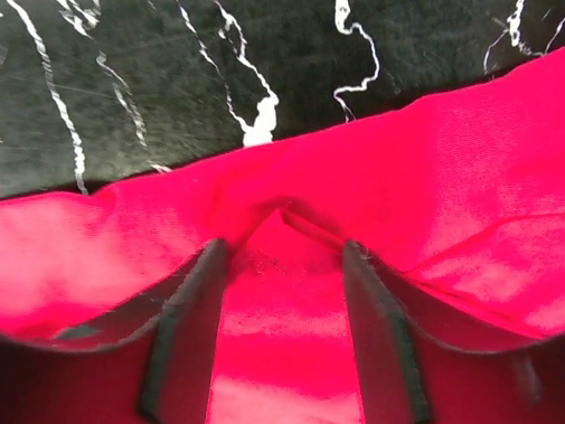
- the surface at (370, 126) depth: 140 millimetres.
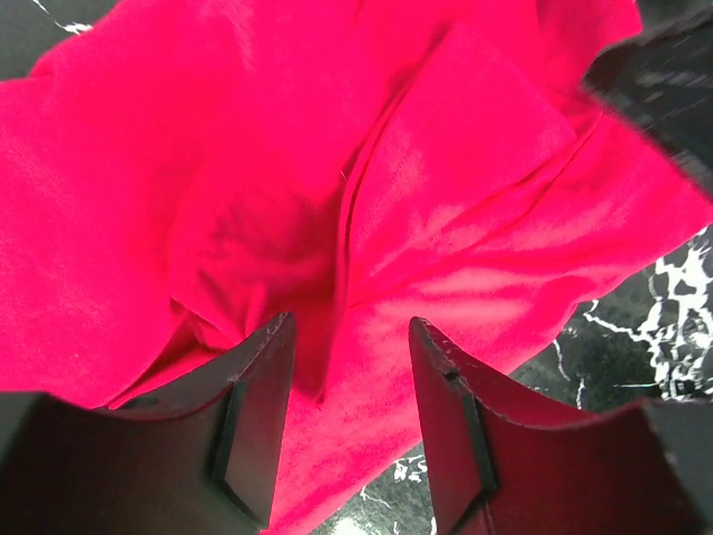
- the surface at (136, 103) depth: 143 millimetres.
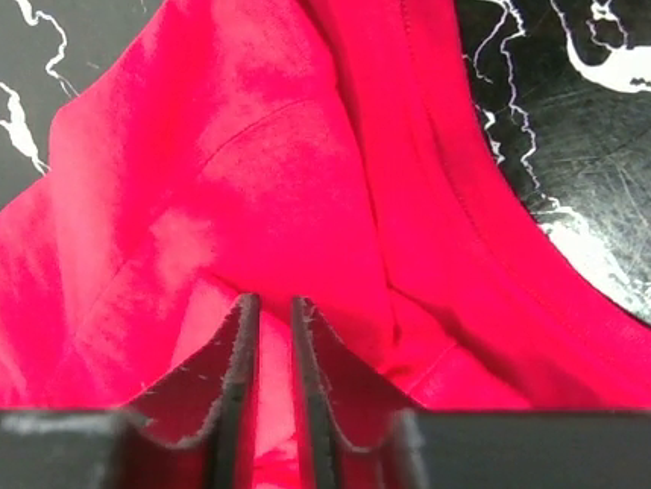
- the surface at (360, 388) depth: 90 millimetres.
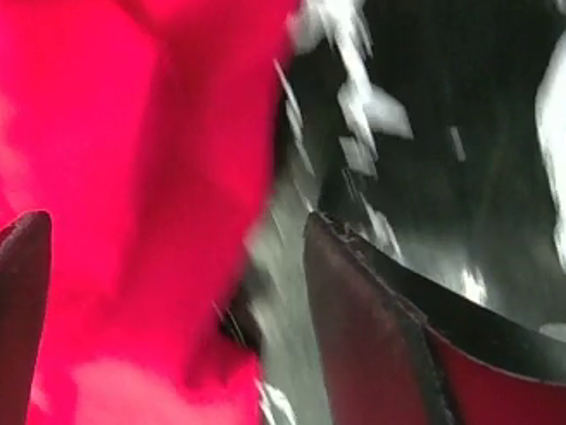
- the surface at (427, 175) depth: 151 millimetres.
